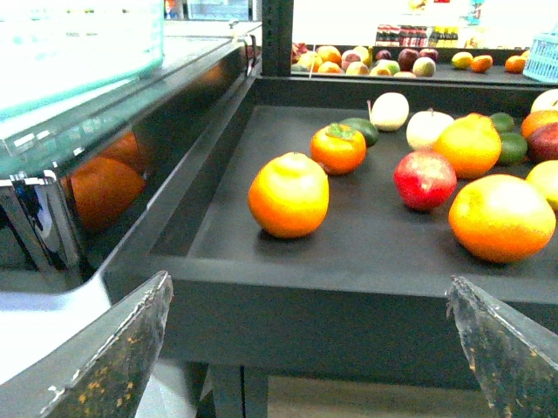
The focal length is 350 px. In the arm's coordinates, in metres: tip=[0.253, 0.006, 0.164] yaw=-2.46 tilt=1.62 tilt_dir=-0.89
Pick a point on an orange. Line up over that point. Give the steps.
Orange: pixel (288, 194)
Where the gripper would land: below the image
Gap right in the image: about 0.003 m
Gap up in the image: about 0.236 m
Image right, in the arm's axes = (cos(yaw), sin(yaw)) = (cos(-2.46), sin(-2.46)) = (-0.777, -0.630)
Image up, in the arm's axes = (-sin(yaw), cos(yaw)) = (0.630, -0.777)
Move = gap right * image right + gap up * image up = 0.003 * (-0.777, -0.630) + 0.236 * (0.630, -0.777) = (0.146, -0.185) m
Goal = tip + move = (0.253, 0.006) + (0.146, -0.185) = (0.399, -0.179) m
Length of the move = sqrt(0.146^2 + (-0.185)^2) = 0.236 m
Lined up to begin with (within 0.02 m)? 0.236 >= 0.02, so no
